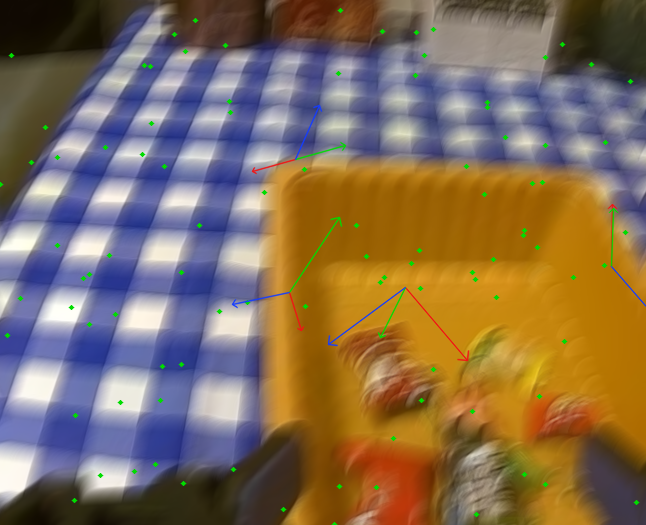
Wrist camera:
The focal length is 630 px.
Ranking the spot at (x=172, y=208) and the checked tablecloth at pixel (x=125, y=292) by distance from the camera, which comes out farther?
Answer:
spot at (x=172, y=208)
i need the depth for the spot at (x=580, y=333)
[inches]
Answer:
14.3
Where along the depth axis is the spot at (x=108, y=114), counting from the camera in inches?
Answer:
20.8
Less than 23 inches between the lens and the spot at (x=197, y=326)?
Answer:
Yes
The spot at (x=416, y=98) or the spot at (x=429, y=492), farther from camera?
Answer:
spot at (x=416, y=98)
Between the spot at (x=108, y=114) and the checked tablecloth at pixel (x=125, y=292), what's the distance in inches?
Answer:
8.7
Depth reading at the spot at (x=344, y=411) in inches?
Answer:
12.9
